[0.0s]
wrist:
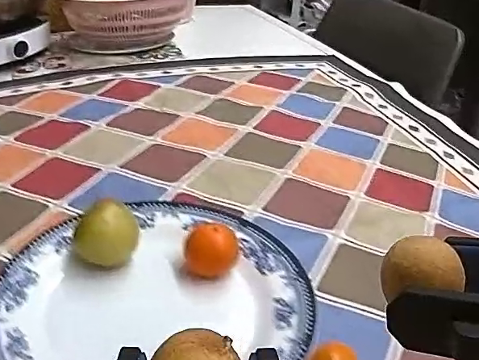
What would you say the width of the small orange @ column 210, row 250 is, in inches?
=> 1.6 inches
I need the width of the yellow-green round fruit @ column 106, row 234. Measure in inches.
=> 1.8 inches
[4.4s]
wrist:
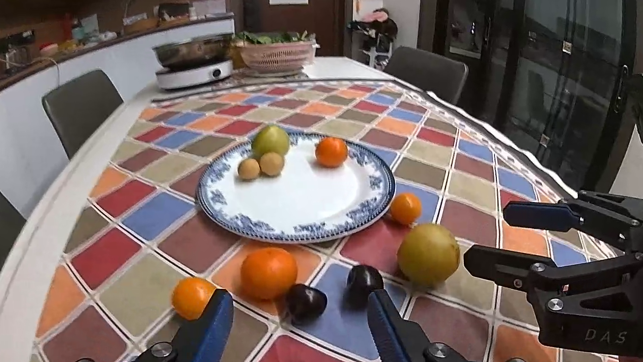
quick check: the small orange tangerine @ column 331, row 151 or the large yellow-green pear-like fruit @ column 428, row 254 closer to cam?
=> The large yellow-green pear-like fruit
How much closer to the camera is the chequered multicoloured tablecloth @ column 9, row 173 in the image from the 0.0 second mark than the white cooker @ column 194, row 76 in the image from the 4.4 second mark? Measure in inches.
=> 8.4 inches
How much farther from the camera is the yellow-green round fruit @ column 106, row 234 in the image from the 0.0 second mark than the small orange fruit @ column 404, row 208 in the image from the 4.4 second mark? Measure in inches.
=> 3.2 inches
